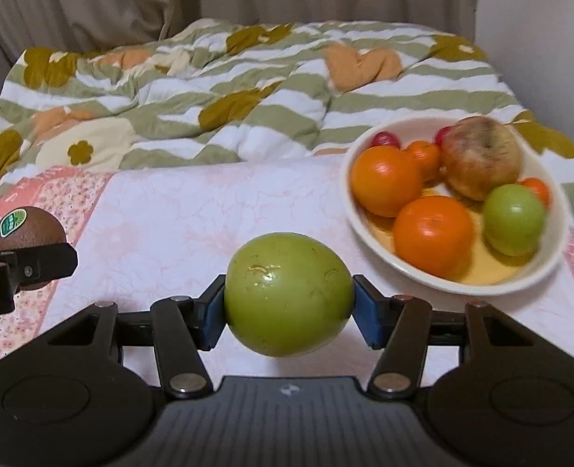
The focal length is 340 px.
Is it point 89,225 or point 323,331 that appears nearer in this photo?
point 323,331

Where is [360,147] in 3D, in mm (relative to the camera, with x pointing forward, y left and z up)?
(290, -64, 73)

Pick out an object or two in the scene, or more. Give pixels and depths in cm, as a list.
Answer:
- cream bowl (358, 220): 23.7 cm
- green striped flowered quilt (247, 99): 71.5 cm
- brownish apple (482, 157): 23.2 cm
- green apple (289, 293): 11.2 cm

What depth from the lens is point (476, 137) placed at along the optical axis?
0.781ft

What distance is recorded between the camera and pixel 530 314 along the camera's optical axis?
0.673 ft

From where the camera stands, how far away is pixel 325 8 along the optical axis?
1.150 metres

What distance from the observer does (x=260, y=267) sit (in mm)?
117

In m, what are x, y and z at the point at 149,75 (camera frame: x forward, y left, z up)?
(0.841, 0.385, 0.430)

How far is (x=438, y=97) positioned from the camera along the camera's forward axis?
69.7cm

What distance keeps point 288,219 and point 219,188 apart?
78 mm

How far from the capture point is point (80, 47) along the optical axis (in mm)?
1148

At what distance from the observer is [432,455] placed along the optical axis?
41mm

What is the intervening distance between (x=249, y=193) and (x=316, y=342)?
21.8 cm

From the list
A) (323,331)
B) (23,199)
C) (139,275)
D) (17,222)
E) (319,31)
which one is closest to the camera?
(323,331)

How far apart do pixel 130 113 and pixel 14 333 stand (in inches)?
26.39

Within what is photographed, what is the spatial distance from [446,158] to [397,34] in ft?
3.055

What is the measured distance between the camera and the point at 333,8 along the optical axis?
1.146m

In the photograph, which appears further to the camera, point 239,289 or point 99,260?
point 99,260
